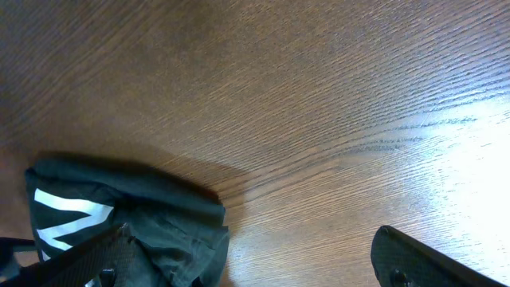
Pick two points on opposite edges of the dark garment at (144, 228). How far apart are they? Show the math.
Real size ≈ 22.3 cm
Edges: (31, 213), (228, 240)
Apparent size = sqrt((228 - 31)^2 + (240 - 213)^2) = 199 px
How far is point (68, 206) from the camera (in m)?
0.278
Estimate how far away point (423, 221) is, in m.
0.219
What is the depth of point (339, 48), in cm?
17.8
